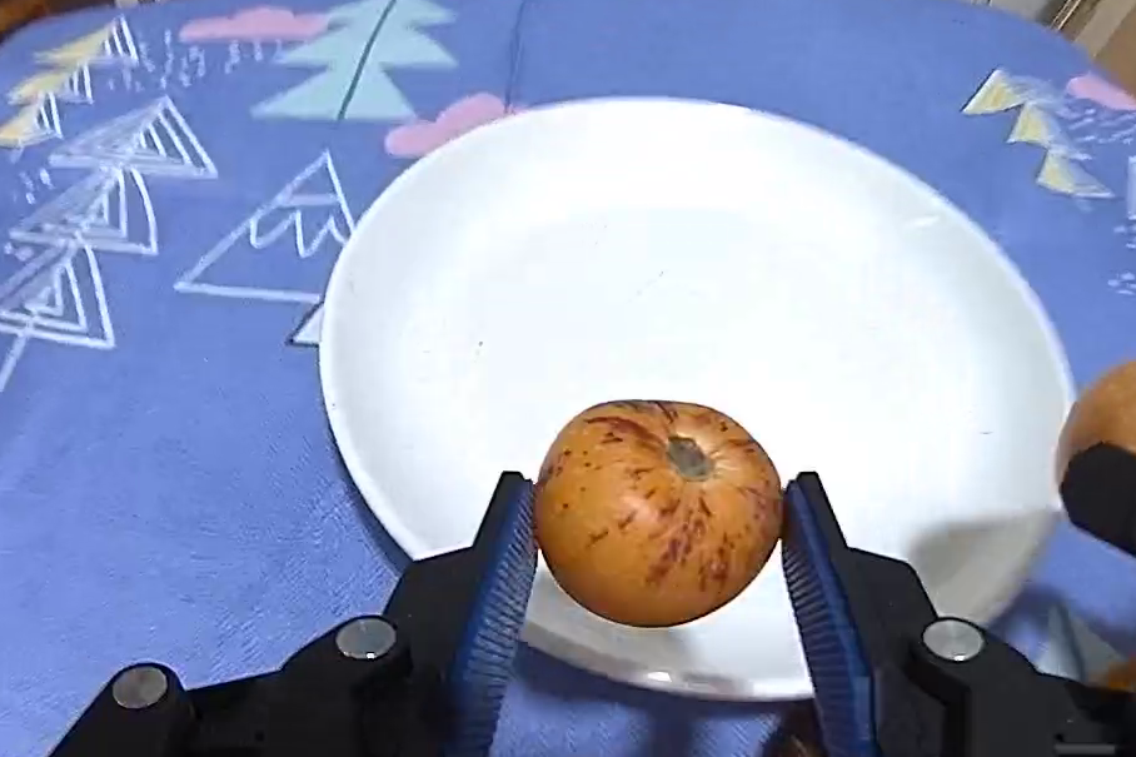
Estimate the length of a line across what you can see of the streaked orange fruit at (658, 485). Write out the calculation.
Actual span ≈ 3.6 cm
Endpoints: (658, 402), (658, 627)
Span in pixels = 627 - 402 = 225 px
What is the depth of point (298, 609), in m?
0.192
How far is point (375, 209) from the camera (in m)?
0.260
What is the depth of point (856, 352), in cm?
29.1
